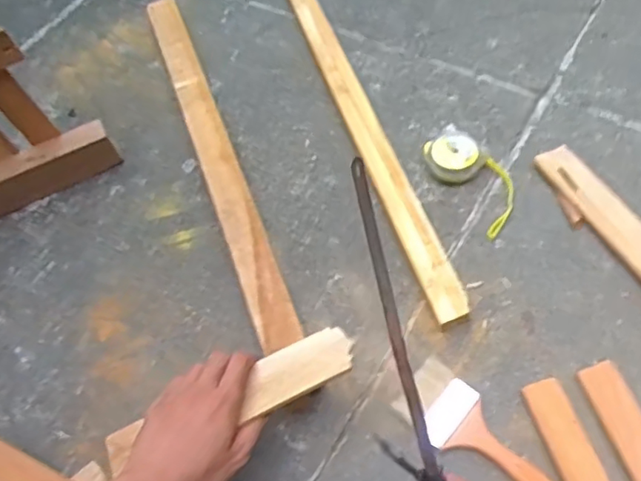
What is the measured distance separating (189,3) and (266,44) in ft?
0.665

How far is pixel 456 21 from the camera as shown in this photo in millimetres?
939

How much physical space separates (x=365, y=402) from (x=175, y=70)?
59.2 cm

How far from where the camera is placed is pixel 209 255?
74.5 centimetres

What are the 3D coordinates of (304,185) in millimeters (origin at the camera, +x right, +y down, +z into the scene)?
(-21, -73, 788)

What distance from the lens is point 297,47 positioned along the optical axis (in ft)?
3.142

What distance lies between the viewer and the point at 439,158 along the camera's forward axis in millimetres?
740

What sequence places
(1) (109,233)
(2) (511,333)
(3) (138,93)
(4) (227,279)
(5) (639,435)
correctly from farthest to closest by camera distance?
(3) (138,93), (1) (109,233), (4) (227,279), (2) (511,333), (5) (639,435)

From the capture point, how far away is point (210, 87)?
36.20 inches

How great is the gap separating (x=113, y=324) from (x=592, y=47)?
76.3cm

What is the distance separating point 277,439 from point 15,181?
52.1 cm

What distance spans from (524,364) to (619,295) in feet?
0.456

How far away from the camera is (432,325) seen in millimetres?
643

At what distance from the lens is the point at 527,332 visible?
622mm

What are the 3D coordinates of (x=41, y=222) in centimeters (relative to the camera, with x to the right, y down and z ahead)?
(-37.8, -2.4, 83.4)

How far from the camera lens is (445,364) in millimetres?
611

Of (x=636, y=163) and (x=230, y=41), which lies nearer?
(x=636, y=163)

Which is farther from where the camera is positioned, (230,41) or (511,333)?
(230,41)

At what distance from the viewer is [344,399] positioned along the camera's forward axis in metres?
0.615

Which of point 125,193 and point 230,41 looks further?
point 230,41

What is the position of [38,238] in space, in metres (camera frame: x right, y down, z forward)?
(-0.379, -0.003, 0.825)

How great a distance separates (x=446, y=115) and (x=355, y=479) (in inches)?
19.61

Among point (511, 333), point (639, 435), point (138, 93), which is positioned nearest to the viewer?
point (639, 435)
